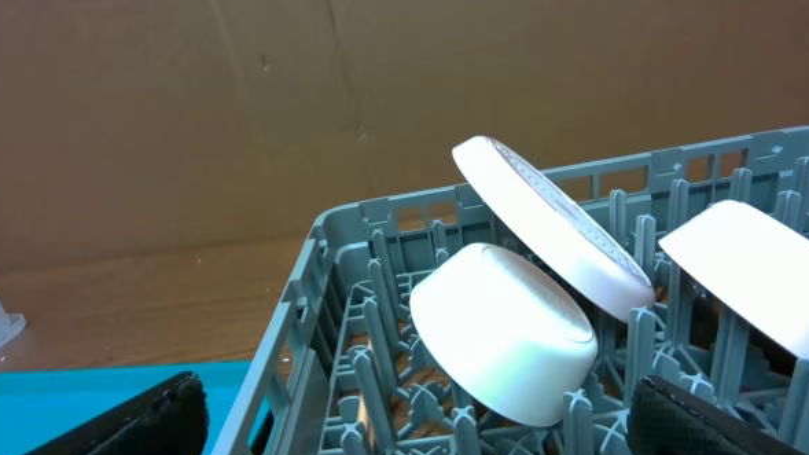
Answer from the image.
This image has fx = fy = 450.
To center the gripper on the plate seen at (551, 227), go left or right?

To bring the tool in line with the plate seen at (551, 227), nudge it right.

Robot self-check: advance 30 cm in gripper direction; still short of the plate seen at (551, 227)? Reply YES or NO.

NO

